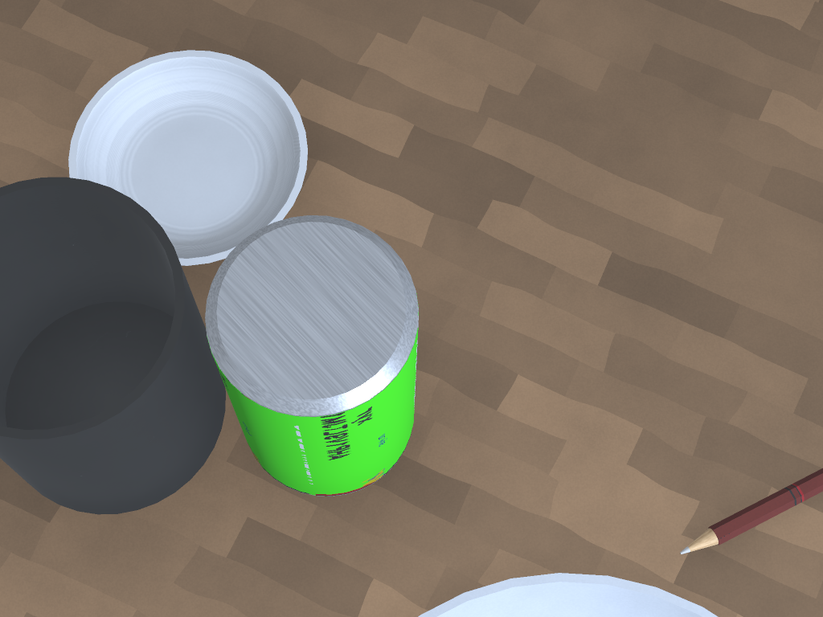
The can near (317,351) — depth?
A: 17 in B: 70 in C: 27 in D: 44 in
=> A: 17 in
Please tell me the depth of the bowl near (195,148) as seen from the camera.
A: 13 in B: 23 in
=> B: 23 in
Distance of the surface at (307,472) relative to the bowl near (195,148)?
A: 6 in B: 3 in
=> A: 6 in
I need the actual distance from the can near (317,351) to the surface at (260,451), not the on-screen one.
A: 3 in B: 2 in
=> A: 3 in
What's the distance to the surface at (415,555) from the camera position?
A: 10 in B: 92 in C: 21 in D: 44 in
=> C: 21 in
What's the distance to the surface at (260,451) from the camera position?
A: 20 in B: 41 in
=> A: 20 in
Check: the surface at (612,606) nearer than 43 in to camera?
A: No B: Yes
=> B: Yes
